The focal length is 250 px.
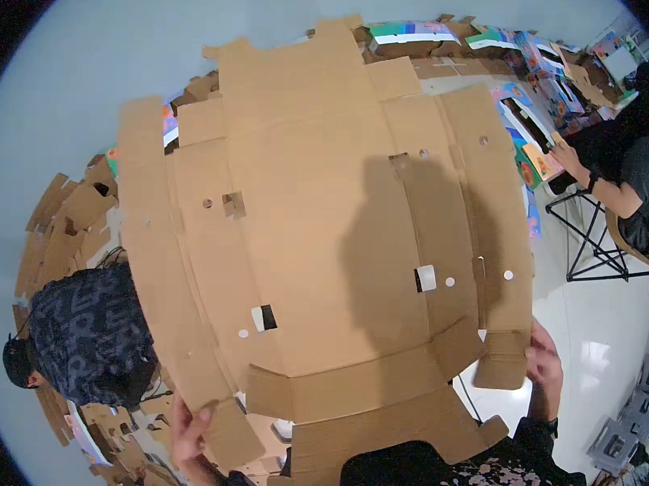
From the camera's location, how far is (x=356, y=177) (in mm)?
360

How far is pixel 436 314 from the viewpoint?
0.355m

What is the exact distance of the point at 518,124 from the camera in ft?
1.944

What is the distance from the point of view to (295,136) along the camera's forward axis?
360mm

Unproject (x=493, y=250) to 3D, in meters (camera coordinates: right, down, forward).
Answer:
(0.248, 0.007, 0.307)

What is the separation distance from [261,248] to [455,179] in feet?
1.000

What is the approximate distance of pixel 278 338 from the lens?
361mm

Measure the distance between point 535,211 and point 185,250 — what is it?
1181 mm

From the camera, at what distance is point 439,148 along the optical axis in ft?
1.068

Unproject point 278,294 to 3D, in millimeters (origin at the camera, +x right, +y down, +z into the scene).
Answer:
(-69, 77, 366)

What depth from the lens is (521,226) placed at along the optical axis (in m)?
0.272

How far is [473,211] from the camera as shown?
0.318 meters

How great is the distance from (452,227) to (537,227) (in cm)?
82.7

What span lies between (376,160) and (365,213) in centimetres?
8.4

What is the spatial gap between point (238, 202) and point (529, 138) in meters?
0.891

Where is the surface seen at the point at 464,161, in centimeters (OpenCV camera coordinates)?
(20.4, -12.4, 31.2)

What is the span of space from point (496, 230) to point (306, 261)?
28.8 centimetres

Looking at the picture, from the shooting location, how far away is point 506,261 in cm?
29.5
